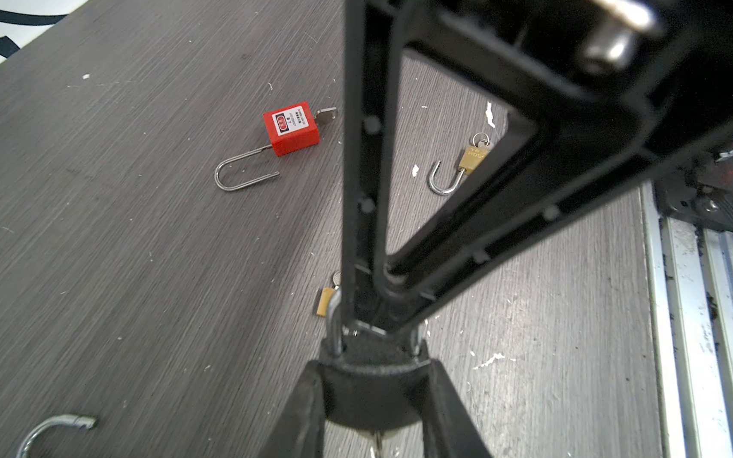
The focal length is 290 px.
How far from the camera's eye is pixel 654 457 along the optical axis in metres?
0.192

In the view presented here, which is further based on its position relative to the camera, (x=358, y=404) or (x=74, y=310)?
(x=74, y=310)

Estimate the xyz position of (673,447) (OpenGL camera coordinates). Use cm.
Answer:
(20.3, -13.5, -19.4)

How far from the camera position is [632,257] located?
0.246 m

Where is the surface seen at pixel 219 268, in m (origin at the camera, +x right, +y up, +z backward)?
(-0.120, -0.030, -0.240)

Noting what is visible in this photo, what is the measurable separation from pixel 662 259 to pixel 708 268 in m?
0.034

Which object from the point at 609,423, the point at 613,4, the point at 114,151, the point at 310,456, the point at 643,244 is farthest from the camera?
the point at 114,151

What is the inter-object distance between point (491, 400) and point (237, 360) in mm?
181

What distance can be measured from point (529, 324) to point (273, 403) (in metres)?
0.194

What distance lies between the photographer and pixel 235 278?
0.237 m

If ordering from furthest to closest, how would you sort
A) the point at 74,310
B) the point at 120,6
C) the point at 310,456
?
the point at 120,6
the point at 74,310
the point at 310,456

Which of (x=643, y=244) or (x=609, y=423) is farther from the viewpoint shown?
(x=643, y=244)

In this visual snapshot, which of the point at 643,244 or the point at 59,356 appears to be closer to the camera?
the point at 59,356

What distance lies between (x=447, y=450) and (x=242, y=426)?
0.598 feet

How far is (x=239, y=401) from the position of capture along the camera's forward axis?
0.204 metres

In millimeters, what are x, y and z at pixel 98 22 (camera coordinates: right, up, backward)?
(-354, 256, -374)

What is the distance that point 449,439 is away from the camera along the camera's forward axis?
0.066m

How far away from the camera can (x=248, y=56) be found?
347mm

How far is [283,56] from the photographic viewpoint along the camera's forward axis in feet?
1.141

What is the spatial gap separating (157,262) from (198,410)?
0.372 ft

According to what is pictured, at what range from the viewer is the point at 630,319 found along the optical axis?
0.226 m

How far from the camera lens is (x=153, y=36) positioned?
0.362m

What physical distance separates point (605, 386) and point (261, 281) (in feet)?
0.867
